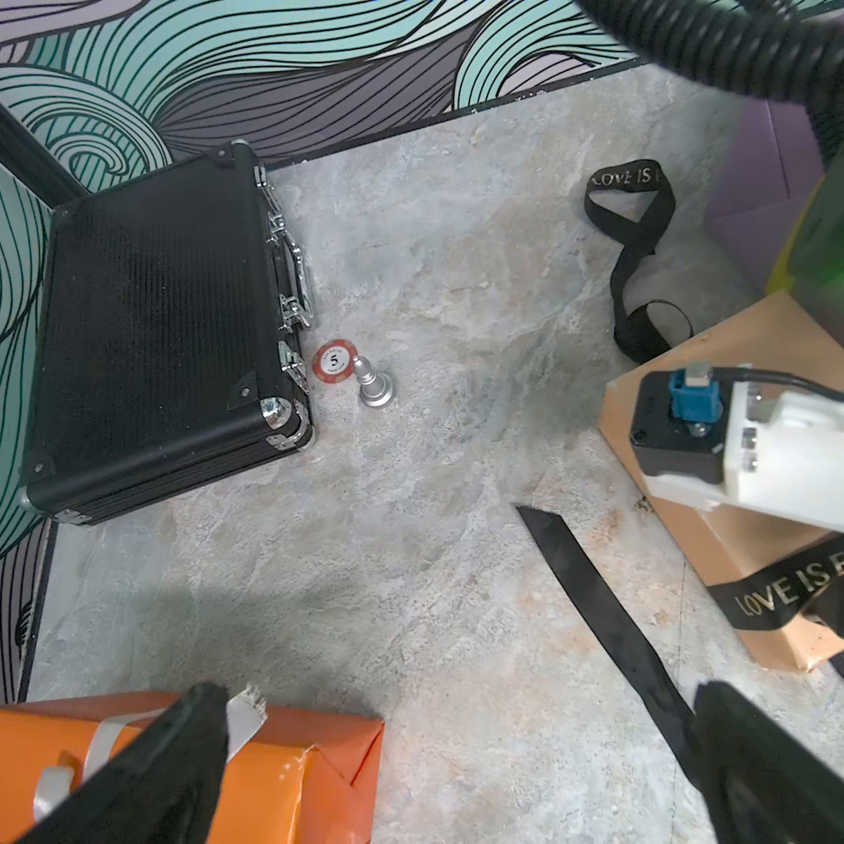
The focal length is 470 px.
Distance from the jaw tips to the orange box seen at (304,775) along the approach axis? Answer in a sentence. To be level with the orange box seen at (304,775), the gripper must still advance 2.2 in.
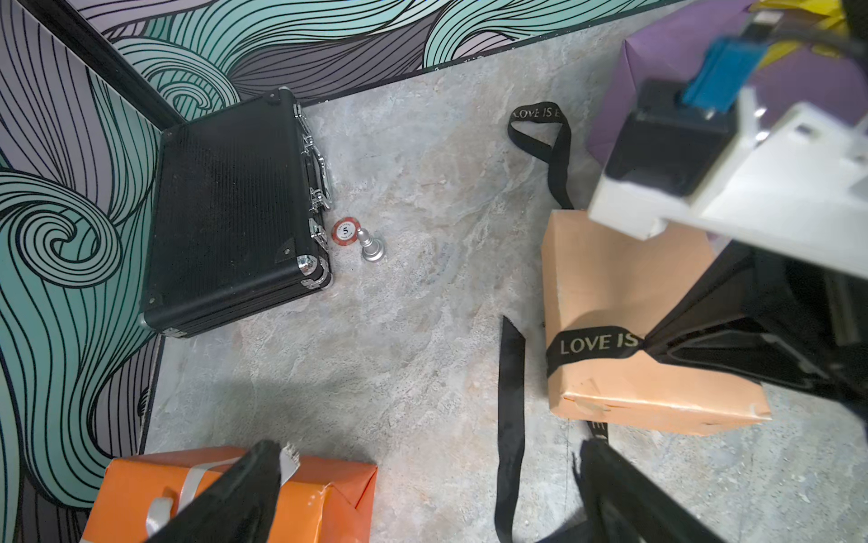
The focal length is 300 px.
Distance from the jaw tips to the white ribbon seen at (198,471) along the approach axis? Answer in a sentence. To be level with the white ribbon seen at (198,471), the gripper must still advance 2.8 in.
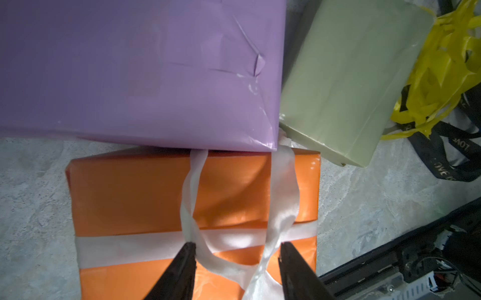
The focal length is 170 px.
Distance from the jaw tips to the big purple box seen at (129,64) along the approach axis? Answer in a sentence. To be level with the big purple box seen at (129,64), the gripper must still advance 1.3 in.
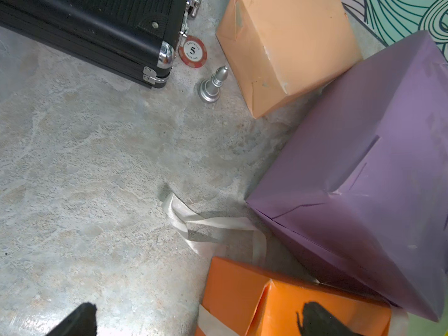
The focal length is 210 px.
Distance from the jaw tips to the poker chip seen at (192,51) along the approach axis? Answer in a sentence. To be level with the poker chip seen at (192,51), the gripper must still advance 10.2 in.
